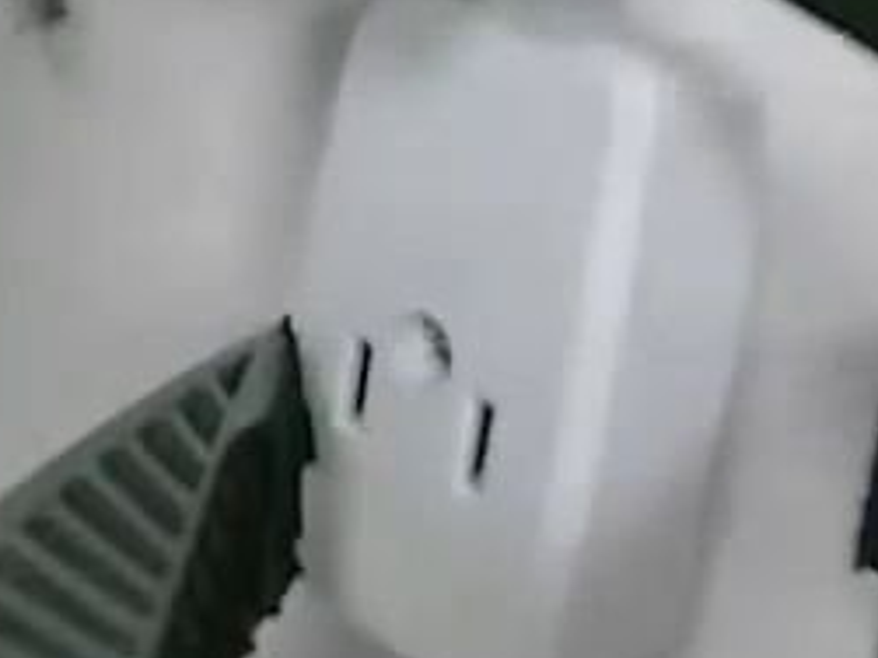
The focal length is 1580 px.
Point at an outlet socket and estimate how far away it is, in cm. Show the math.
Location: (512, 271)
Edge pixels: (290, 315), (729, 400)
Size in pixels = sqrt((729 - 290)**2 + (400 - 315)**2) = 447 px
Actual size ~ 4.0 cm
Depth = focal length * actual size / size in pixels = 1580 * 4.0 / 447 = 14.1 cm
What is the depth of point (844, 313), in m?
0.144
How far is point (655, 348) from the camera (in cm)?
13.1
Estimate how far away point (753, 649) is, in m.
0.150
